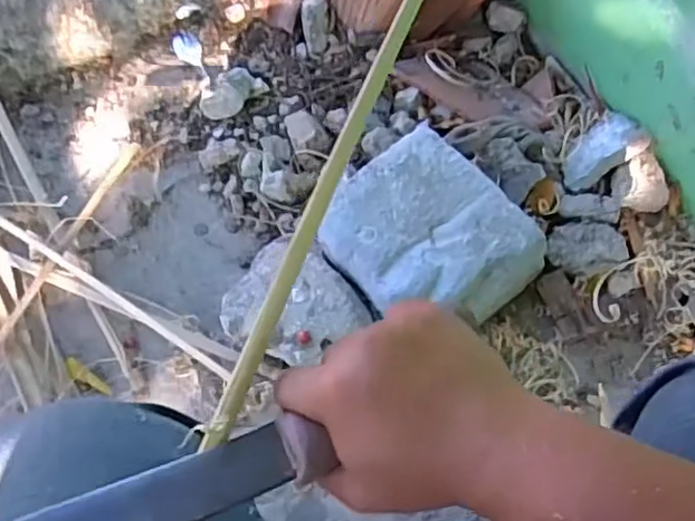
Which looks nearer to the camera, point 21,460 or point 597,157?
point 21,460

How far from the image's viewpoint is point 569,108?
89.0cm

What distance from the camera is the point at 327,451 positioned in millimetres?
327

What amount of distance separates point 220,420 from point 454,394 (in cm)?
11.2

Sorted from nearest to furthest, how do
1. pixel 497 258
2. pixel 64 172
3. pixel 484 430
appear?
1. pixel 484 430
2. pixel 497 258
3. pixel 64 172

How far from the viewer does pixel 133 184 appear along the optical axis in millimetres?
939

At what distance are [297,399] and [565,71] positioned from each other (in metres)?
0.759

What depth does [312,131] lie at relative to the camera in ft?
3.019

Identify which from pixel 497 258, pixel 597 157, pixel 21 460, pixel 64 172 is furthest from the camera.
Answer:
pixel 64 172

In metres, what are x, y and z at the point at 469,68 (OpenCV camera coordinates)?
(0.170, -0.266, 0.956)

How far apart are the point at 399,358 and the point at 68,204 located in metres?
0.716

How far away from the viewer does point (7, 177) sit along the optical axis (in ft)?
3.072

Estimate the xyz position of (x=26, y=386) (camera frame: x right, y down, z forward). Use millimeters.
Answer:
(-353, 140, 798)

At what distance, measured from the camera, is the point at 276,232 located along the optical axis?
0.896 m

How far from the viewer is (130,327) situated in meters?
0.857

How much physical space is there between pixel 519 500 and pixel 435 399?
5.6 centimetres

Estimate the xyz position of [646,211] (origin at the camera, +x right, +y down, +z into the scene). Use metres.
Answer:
(0.358, -0.059, 0.805)

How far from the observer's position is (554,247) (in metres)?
0.819

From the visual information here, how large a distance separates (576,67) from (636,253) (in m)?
0.270

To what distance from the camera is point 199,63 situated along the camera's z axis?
1027 mm

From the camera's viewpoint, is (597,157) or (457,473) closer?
(457,473)

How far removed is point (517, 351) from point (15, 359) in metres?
0.566
